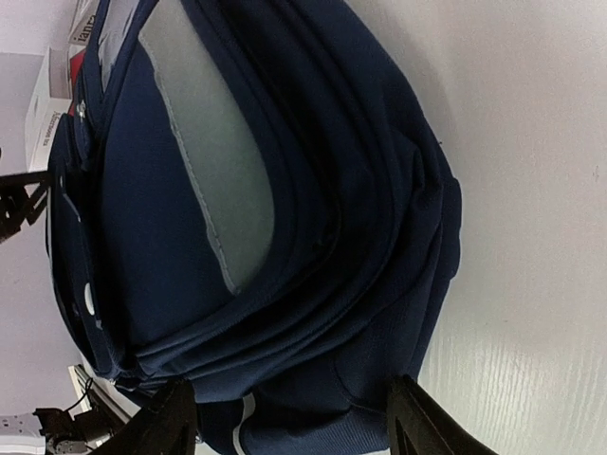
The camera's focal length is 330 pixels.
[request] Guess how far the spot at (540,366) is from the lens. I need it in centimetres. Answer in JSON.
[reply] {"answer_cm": 10.5}
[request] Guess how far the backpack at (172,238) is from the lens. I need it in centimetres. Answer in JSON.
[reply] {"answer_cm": 11.0}
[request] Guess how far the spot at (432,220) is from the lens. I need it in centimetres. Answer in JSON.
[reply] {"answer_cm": 10.2}
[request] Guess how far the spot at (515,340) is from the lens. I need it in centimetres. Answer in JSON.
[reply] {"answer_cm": 11.2}
